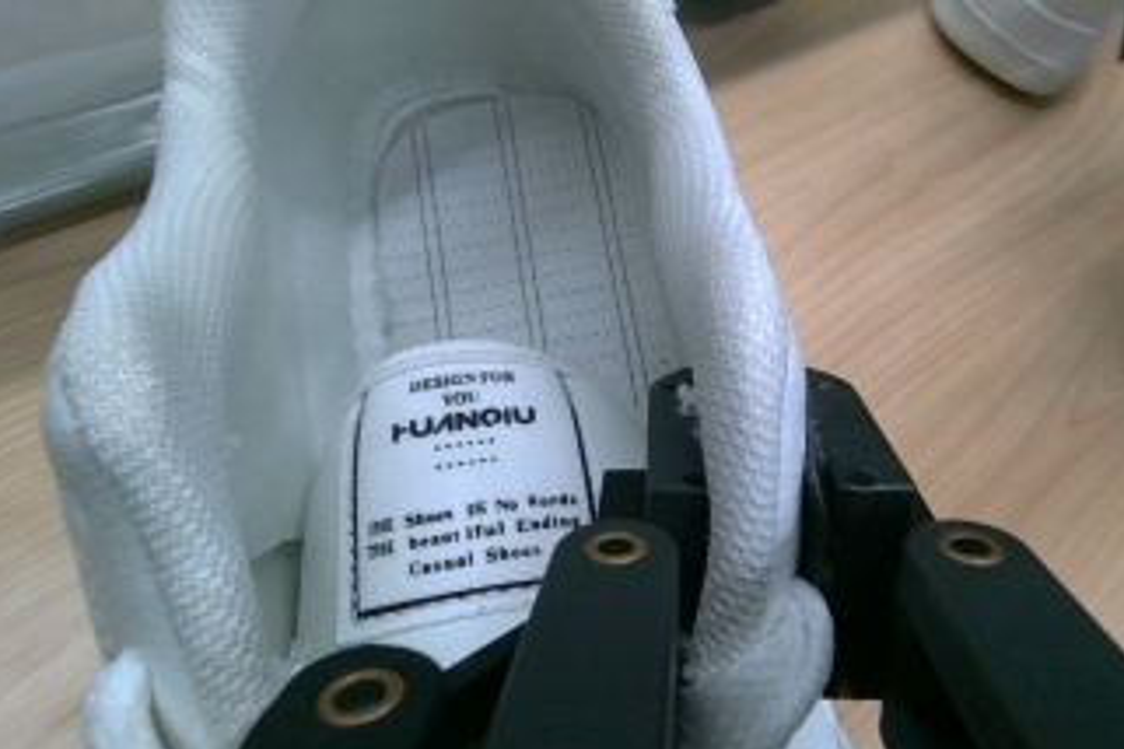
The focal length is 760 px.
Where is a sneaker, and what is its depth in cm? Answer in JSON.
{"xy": [439, 250], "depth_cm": 15.0}
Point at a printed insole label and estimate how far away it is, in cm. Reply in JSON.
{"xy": [470, 481], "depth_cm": 10.7}
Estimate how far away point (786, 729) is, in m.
0.078
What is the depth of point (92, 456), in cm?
8.0
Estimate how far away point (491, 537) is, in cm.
10.1
